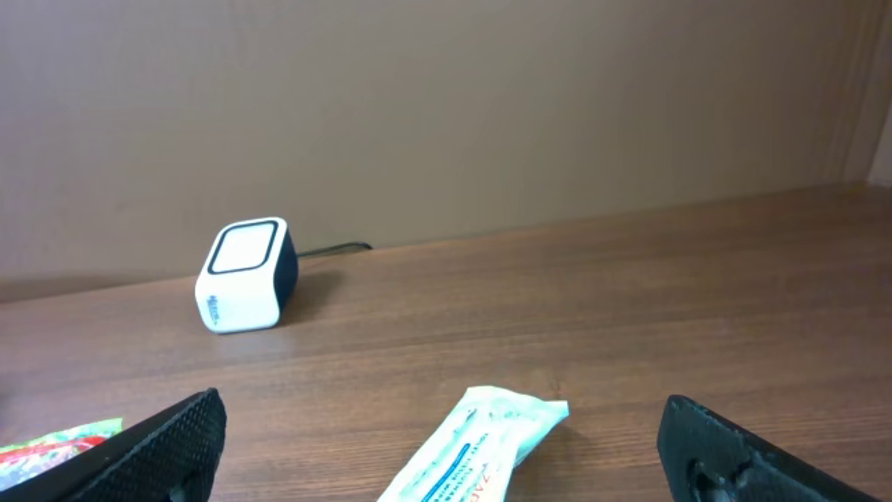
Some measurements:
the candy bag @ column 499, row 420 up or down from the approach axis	down
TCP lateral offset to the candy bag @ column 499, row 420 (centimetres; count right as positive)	4
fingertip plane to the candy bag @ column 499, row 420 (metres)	0.15
